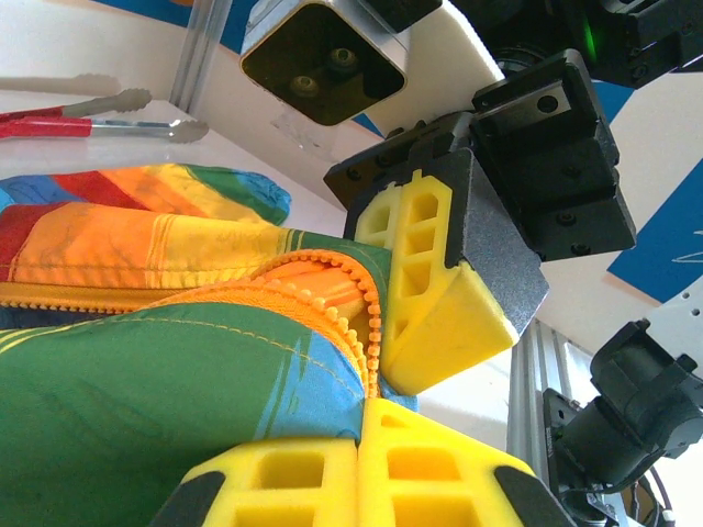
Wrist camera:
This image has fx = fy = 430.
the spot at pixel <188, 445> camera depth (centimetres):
7
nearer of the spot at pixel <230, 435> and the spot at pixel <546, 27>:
spot at pixel <230, 435>
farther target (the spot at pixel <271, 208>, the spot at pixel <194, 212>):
spot at pixel <271, 208>
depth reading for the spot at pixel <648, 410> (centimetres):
34
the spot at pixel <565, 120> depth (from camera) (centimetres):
14
